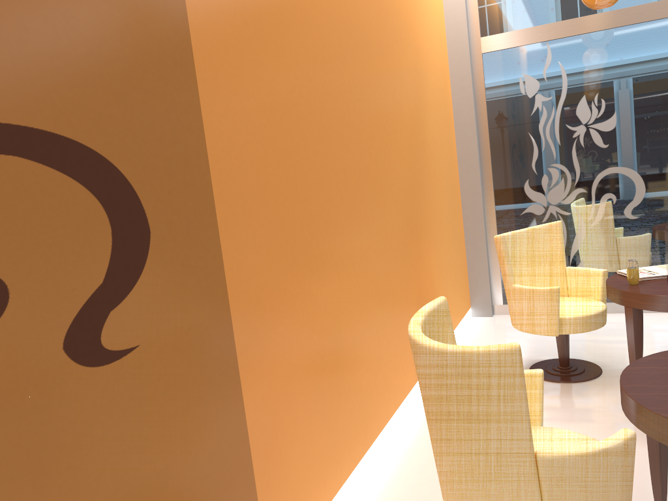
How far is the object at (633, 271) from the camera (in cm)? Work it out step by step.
Endpoints: (632, 259), (633, 284)
Actual size ≈ 15.5 cm
Size in pixels = √((633 − 632)² + (284 − 259)²) = 25 px
Focal length ≈ 580 px
Distance from the camera = focal length × actual size ÷ size in pixels = 580 × 15.5 ÷ 25 = 359.6 cm
